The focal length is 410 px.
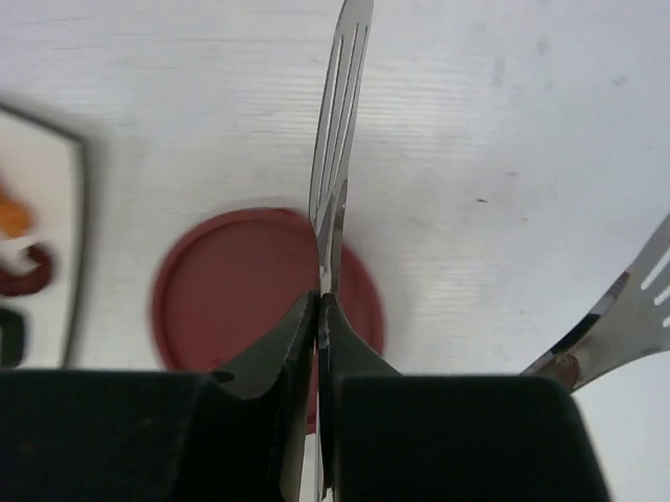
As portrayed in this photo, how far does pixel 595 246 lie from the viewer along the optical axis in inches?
9.12

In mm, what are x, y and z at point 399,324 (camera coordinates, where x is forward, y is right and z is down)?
(249, 39, 41)

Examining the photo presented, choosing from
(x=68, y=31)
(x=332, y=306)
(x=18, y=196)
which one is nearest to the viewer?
(x=332, y=306)

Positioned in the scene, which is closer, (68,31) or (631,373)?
(68,31)

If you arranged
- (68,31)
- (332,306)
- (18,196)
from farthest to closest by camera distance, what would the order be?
(18,196), (68,31), (332,306)

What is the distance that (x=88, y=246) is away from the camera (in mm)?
242

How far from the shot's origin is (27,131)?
224 millimetres

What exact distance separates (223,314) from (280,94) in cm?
12.9

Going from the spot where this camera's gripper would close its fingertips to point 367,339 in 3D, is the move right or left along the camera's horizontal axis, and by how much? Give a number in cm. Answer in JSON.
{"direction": "right", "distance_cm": 2.5}

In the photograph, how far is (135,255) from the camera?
0.797ft

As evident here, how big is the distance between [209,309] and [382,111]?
0.492 feet

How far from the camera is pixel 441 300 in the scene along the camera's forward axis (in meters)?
0.244

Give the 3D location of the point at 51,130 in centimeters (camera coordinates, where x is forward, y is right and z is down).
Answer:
(22.4, -15.7, -7.0)

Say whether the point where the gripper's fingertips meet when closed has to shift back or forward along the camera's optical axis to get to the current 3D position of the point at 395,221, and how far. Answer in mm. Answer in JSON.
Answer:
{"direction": "forward", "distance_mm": 82}

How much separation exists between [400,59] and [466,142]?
5.5cm

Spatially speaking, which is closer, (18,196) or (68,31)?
(68,31)

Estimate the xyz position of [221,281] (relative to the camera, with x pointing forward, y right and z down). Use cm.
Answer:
(23.9, -6.6, 1.4)

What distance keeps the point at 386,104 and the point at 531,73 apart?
0.246ft

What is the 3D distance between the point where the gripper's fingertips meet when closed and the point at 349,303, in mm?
81

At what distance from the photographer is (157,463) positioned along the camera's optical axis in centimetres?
2.9

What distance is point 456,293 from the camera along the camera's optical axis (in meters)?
0.242

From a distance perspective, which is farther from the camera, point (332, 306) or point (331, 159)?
point (331, 159)

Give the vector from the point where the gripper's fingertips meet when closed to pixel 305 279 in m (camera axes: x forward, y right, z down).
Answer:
(0.084, -0.011, -0.004)

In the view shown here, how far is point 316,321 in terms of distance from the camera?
0.115m

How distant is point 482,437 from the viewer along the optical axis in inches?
1.20

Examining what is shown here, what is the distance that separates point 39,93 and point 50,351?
0.159 metres
